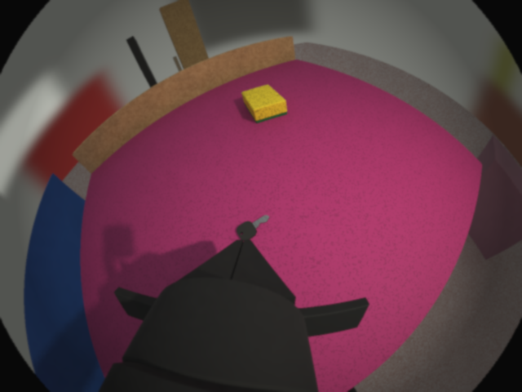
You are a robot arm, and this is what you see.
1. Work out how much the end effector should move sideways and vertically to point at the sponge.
Right 18 mm and up 167 mm
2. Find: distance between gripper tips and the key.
72 mm
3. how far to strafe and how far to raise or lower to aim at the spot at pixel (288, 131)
Right 60 mm and up 108 mm
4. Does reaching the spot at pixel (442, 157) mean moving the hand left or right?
Right
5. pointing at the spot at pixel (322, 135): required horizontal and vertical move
Right 118 mm and up 102 mm
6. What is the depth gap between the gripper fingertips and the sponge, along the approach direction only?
223 mm
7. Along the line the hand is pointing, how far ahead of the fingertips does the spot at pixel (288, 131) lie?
198 mm
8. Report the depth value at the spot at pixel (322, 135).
286 mm
